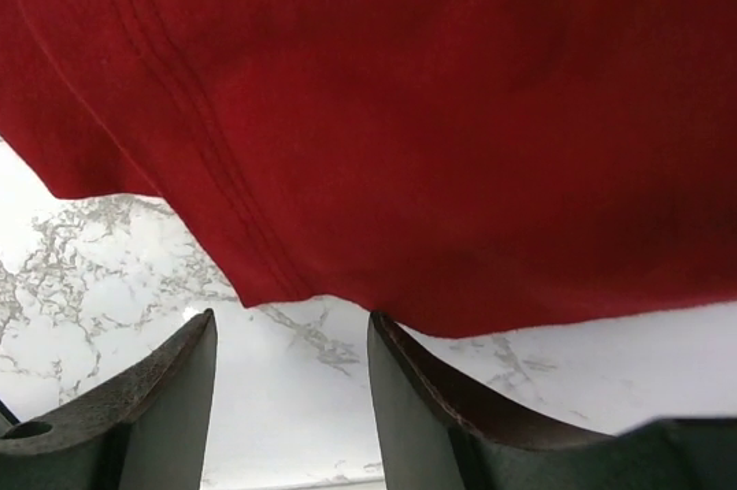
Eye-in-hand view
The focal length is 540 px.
Input: What lateral offset do the fingertips have to make up to be aligned with the crimson cloth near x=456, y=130?
1) right by 4 centimetres 2) left by 4 centimetres
Output: 1
Input: Along the approach direction, how far is the crimson cloth past the fingertips?
1) 1 centimetre 2) 2 centimetres
Output: 2
